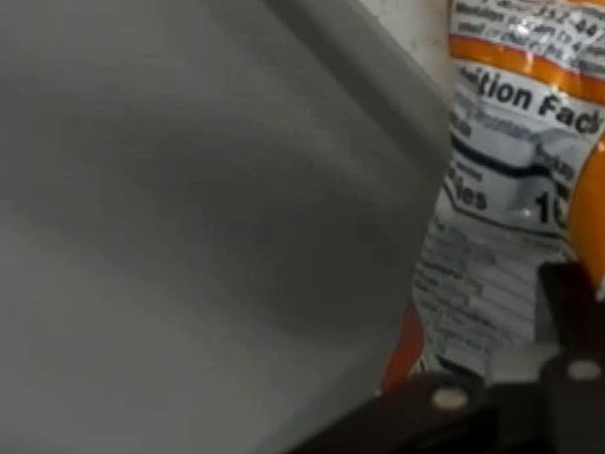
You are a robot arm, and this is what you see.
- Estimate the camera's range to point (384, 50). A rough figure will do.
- Point (384, 50) has a depth from the camera of 24 cm.
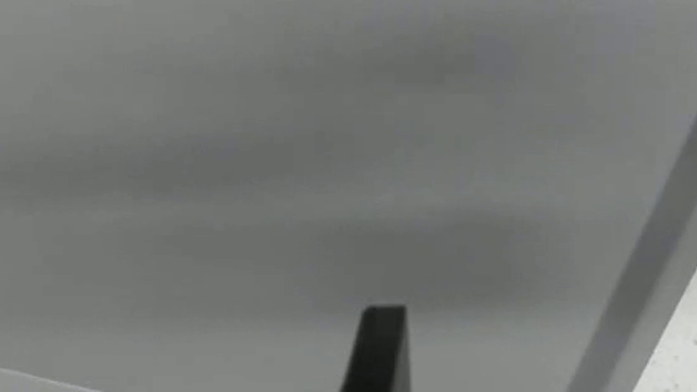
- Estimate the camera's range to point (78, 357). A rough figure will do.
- Point (78, 357) has a depth from the camera of 39 cm.
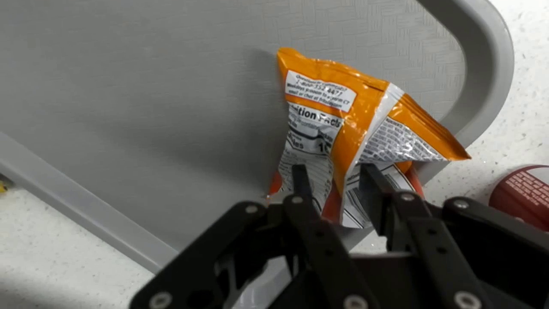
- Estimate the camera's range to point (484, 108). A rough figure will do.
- Point (484, 108) has a depth from the camera of 20 cm.
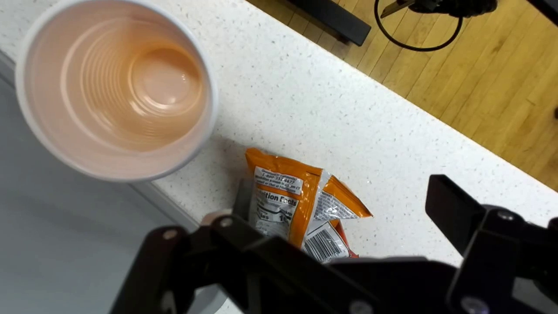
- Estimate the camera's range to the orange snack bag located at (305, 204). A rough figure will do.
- The orange snack bag located at (305, 204) has a depth from the camera of 25 cm.
